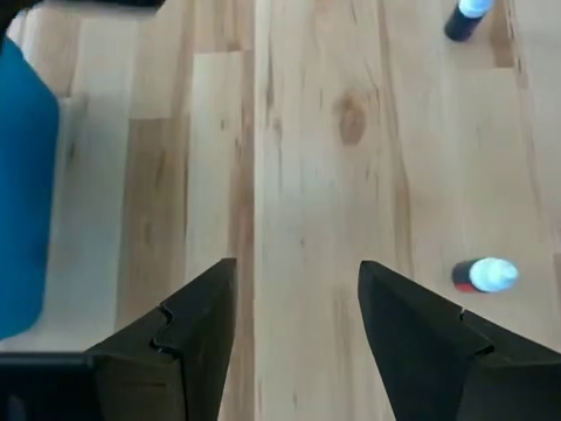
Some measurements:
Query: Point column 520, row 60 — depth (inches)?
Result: 10.2 in
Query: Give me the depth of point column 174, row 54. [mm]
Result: 271 mm
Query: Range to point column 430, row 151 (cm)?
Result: 24.8 cm
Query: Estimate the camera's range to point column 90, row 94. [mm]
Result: 267 mm
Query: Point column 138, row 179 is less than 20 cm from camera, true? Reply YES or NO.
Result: NO
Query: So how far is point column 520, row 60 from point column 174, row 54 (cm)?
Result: 24.0 cm
